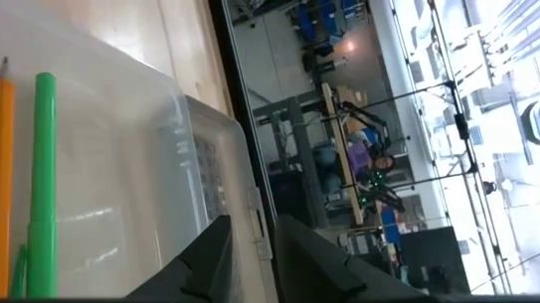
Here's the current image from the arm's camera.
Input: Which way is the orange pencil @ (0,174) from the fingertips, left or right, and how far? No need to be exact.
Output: 11 cm to the left
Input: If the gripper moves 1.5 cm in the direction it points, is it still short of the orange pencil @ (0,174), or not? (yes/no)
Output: yes
